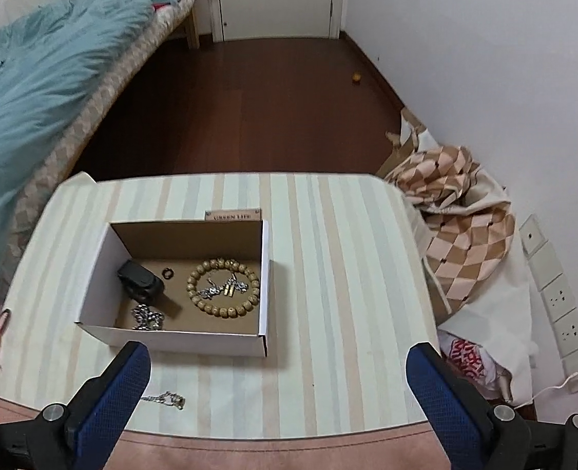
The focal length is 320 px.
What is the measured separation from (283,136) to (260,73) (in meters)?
0.647

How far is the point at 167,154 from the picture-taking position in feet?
3.848

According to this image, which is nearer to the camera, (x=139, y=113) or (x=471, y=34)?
(x=471, y=34)

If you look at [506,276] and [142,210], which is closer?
[142,210]

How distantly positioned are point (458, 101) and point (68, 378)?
1.202 metres

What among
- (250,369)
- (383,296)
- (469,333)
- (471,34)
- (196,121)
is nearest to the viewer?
(250,369)

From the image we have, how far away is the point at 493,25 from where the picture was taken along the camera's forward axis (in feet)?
2.004

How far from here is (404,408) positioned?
0.267 metres

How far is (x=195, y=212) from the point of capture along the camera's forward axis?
409 millimetres

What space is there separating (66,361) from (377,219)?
1.406ft

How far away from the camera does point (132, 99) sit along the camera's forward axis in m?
1.476

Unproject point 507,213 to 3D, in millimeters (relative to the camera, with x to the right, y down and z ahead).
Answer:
(516, -59, 618)

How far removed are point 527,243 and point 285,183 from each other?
0.652m

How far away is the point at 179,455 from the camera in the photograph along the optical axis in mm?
233

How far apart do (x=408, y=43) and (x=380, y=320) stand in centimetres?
133.4

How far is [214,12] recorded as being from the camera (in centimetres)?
179.7

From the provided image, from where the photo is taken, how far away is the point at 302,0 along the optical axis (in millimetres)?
1797

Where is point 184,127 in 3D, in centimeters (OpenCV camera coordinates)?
(-45.4, -47.8, 128.7)

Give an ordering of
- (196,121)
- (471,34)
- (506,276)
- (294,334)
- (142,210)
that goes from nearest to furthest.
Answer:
(294,334)
(142,210)
(506,276)
(471,34)
(196,121)

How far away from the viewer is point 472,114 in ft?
2.728

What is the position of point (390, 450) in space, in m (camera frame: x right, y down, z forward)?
(0.101, 0.204, 0.241)

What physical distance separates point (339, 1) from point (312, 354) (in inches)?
93.98

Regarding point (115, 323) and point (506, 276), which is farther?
point (506, 276)
